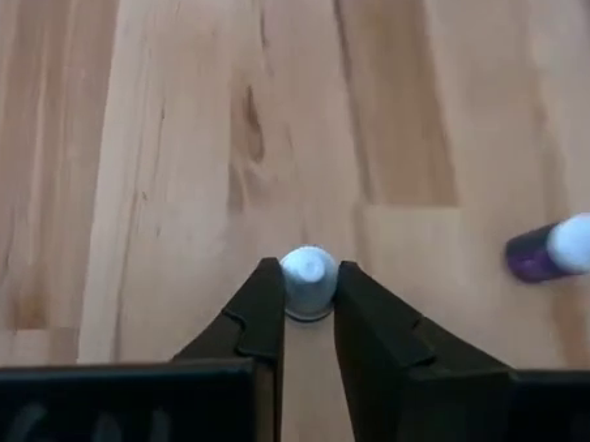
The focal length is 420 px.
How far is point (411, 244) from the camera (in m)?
0.15
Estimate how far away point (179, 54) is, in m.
0.16
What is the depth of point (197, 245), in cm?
14.1
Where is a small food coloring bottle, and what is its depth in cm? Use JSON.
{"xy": [307, 283], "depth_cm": 9.9}
